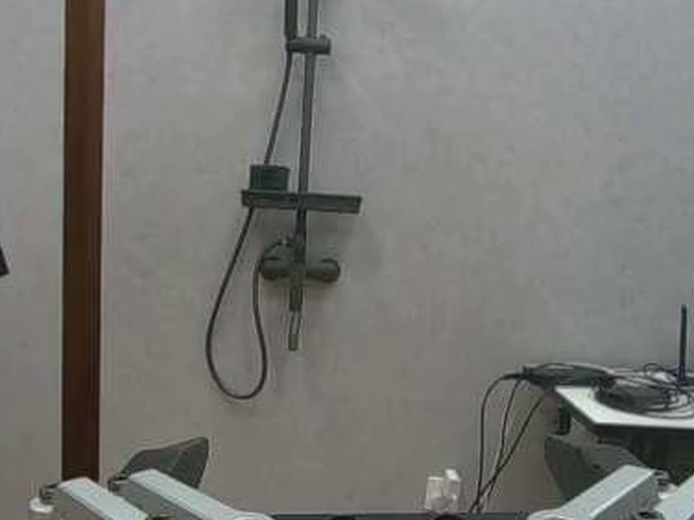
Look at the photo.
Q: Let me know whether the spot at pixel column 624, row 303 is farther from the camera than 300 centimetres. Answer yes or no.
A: No
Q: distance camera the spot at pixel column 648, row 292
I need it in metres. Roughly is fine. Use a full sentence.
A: The estimated depth of the spot at pixel column 648, row 292 from the camera is 1.85 metres.
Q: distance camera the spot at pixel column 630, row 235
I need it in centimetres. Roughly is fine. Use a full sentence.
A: From the viewpoint of this photo, the spot at pixel column 630, row 235 is 184 centimetres away.
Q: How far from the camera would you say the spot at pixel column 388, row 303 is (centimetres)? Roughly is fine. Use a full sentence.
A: The spot at pixel column 388, row 303 is at a depth of 185 centimetres.
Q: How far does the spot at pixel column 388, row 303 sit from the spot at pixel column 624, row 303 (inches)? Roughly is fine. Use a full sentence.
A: As the crow flies, the spot at pixel column 624, row 303 to the spot at pixel column 388, row 303 is 24 inches.
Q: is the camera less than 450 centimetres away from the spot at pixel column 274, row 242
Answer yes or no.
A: Yes
